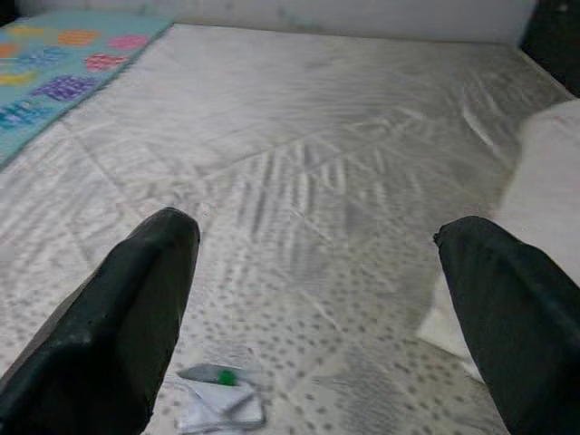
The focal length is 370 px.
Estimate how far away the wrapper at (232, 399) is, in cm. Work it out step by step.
Real size ≈ 8.5 cm
Endpoints: (181, 399), (261, 399)
Apparent size = 261 − 181 = 80 px
Distance from the camera = focal length × real size ÷ apparent size = 370 × 8.5 ÷ 80 = 39.3 cm
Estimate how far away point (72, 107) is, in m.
0.850
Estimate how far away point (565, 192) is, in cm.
46.1
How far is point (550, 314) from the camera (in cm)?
6.3
